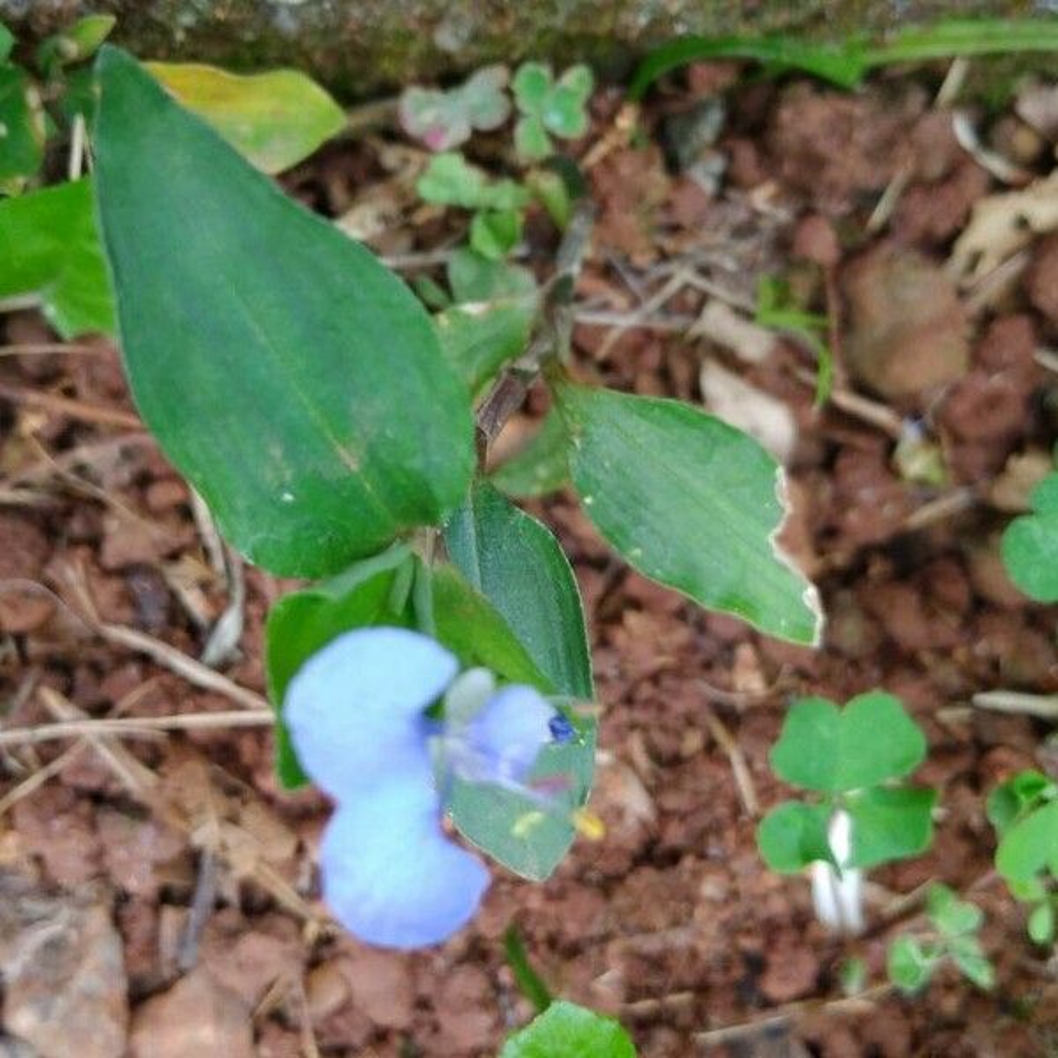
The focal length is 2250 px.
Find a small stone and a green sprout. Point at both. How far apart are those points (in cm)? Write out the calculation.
Small stone: pixel (903, 323), depth: about 23.1 cm
Green sprout: pixel (942, 946), depth: about 22.7 cm
Gap across the image: about 6.3 cm
Depth gap = 23.1 - 22.7 = 0.4 cm
Total distance = sqrt(gap across the image^2 + depth gap^2) = sqrt(6.3^2 + 0.4^2) = 6.3 cm
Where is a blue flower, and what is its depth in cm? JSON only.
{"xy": [401, 776], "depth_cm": 16.0}
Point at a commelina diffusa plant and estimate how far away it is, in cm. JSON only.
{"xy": [395, 469], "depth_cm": 17.8}
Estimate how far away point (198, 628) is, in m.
0.225
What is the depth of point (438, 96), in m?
0.223
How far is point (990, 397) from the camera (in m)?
0.233
